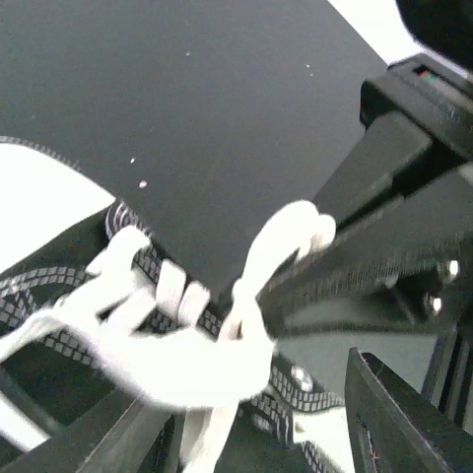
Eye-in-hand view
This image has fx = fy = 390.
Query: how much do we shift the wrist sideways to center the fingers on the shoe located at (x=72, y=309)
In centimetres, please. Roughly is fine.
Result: left: 7 cm
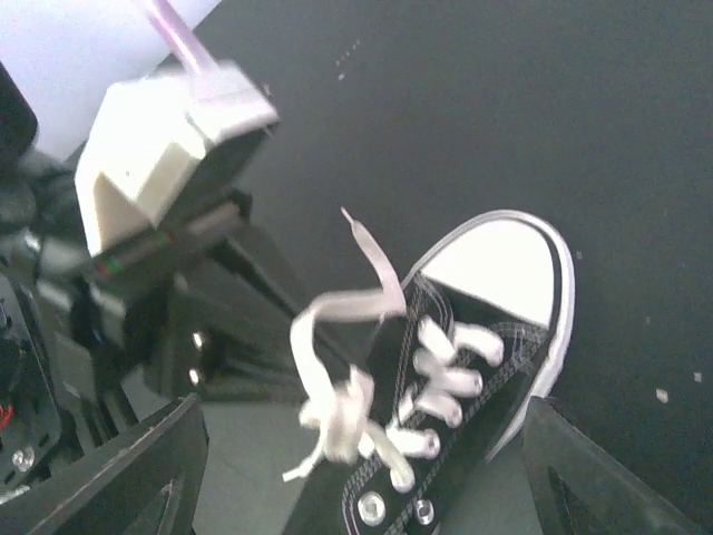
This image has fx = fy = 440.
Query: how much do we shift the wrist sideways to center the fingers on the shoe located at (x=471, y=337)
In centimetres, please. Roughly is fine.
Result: right: 5 cm
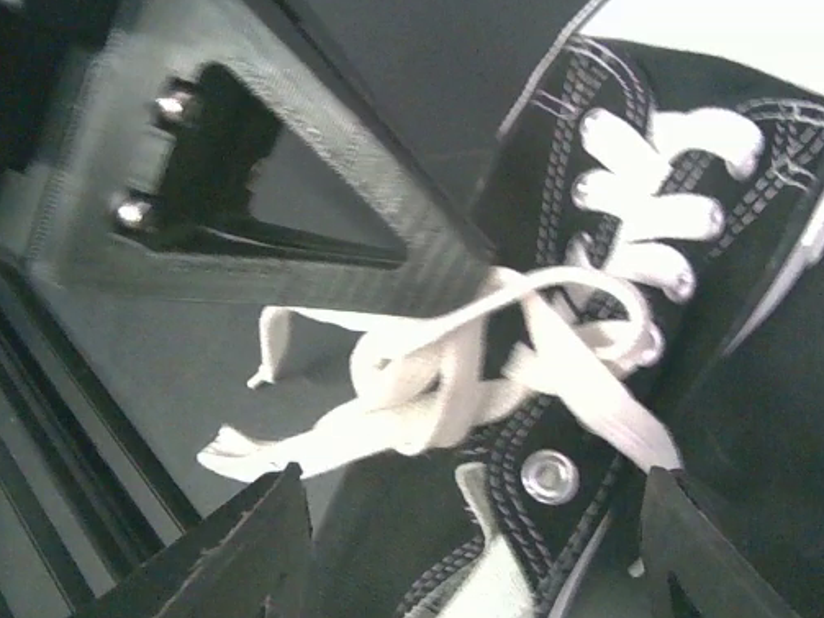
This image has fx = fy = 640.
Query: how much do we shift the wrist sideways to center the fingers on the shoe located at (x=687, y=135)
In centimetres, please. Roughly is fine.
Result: right: 5 cm
